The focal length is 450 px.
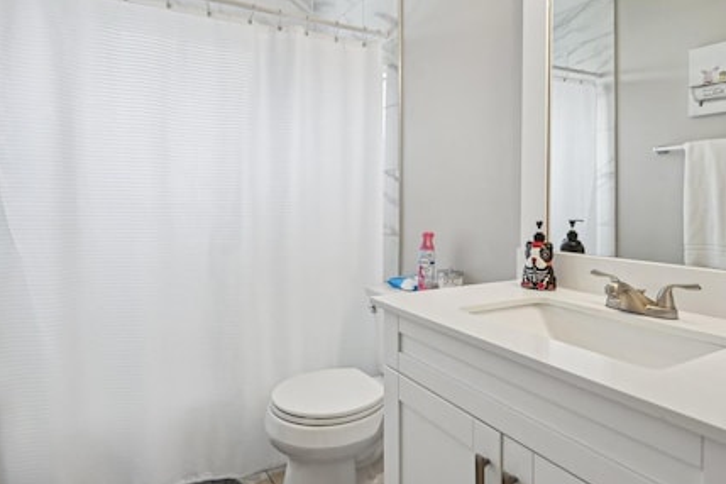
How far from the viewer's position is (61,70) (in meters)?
1.38

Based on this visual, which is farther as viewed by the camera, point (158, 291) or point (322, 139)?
point (322, 139)

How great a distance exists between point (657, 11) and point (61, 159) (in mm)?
1742

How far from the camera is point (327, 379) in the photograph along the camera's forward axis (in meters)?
1.77

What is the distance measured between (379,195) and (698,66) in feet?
4.09

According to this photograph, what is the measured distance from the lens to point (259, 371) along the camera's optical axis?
6.16 ft

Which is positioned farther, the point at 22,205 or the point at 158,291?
the point at 158,291

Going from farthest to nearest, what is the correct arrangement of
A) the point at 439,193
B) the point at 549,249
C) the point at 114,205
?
the point at 439,193 > the point at 114,205 > the point at 549,249

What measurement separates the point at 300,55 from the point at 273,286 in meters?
0.98

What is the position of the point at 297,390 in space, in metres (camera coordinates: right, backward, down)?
(-0.25, -1.67, 0.53)

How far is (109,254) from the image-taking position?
1519mm

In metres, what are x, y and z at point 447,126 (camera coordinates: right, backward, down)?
(0.31, -1.72, -0.44)

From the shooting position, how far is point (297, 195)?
1881 millimetres

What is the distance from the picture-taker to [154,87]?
1.54 m

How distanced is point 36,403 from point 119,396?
26 cm

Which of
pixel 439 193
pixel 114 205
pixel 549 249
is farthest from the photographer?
pixel 439 193

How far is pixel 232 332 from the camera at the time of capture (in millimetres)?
1802

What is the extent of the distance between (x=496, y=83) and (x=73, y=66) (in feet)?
4.65

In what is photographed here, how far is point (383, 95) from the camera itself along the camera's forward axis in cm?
207

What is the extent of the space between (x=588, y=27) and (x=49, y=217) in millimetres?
1720

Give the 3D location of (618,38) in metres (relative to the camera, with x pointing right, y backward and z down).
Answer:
(0.63, -1.17, -0.52)

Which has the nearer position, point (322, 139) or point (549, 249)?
point (549, 249)

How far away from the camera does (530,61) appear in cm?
135
